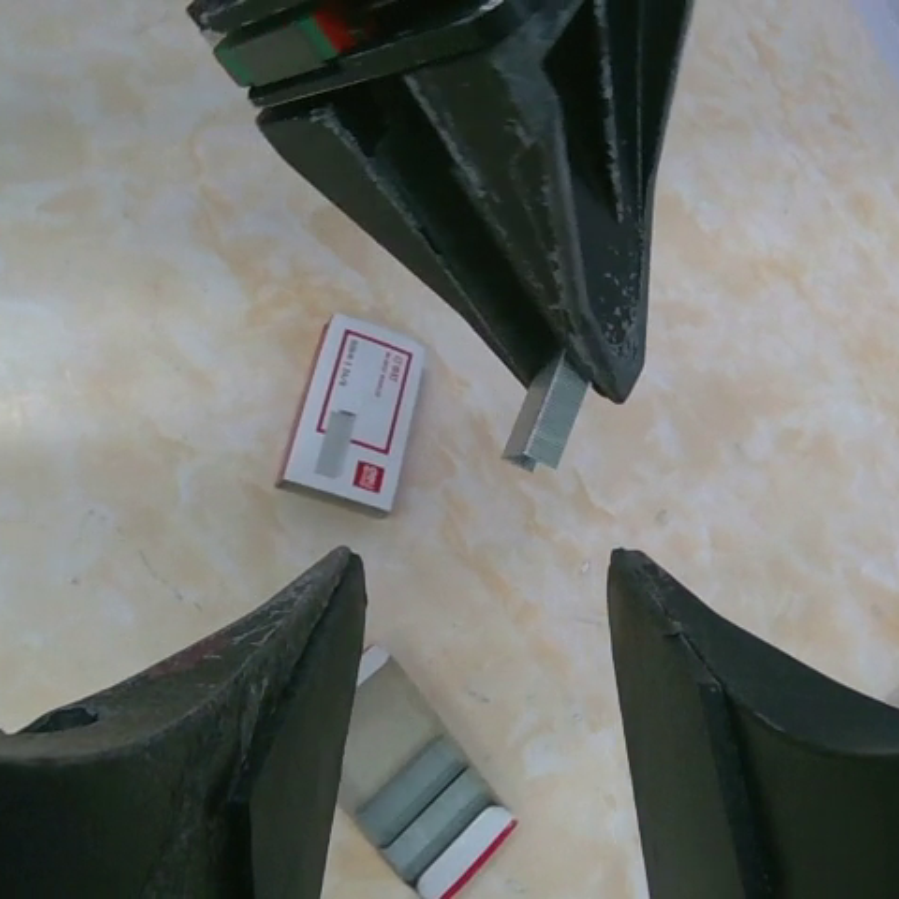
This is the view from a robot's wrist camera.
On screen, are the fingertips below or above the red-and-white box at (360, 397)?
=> below
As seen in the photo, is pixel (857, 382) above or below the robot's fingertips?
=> above
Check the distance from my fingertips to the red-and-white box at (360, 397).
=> 0.156 m
